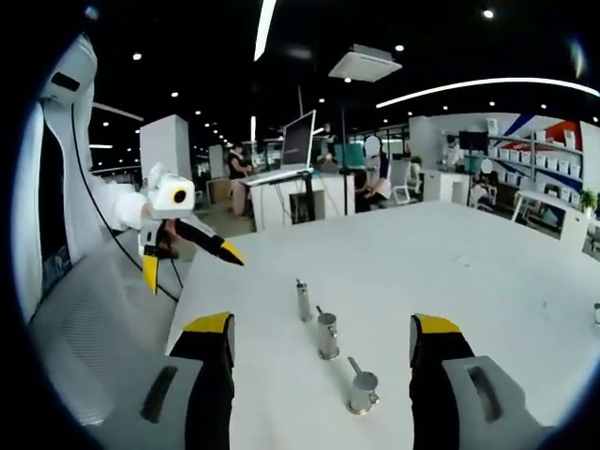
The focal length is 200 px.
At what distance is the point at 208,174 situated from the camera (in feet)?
15.228

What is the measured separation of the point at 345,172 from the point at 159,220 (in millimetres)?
1849

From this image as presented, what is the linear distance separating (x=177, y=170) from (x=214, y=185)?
4.715ft

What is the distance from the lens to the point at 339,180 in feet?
7.177

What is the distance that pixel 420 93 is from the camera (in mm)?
3276

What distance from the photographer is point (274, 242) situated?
56.0cm

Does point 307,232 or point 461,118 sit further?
point 461,118

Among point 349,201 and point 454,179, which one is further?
point 454,179

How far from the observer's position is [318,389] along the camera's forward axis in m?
0.164

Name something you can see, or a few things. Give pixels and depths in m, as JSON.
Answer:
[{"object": "pins", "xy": [327, 334], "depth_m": 0.187}]

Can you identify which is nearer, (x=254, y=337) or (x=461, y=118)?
(x=254, y=337)

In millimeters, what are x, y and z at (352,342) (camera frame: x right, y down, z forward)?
(51, 145, 225)

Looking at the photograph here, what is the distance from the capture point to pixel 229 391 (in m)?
0.061

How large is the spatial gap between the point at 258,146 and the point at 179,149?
6.523 ft

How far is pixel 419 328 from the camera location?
0.081 m

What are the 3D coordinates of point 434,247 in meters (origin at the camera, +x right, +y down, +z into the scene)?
(0.318, 0.043, 0.449)

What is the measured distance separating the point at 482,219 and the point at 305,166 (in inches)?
30.85

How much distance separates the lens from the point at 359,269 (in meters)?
0.394
